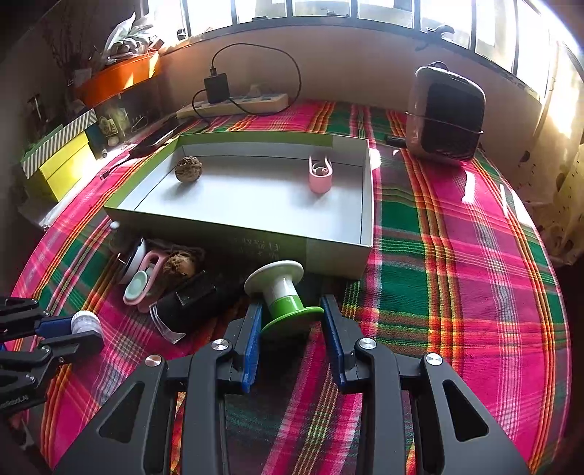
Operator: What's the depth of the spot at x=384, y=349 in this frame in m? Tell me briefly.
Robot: Close to 0.073 metres.
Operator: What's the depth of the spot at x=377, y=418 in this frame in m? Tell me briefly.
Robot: Close to 0.044 metres.
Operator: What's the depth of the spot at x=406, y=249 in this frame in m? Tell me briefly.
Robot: Close to 0.158 metres.
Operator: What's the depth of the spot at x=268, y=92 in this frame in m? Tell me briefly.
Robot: Close to 0.434 metres.
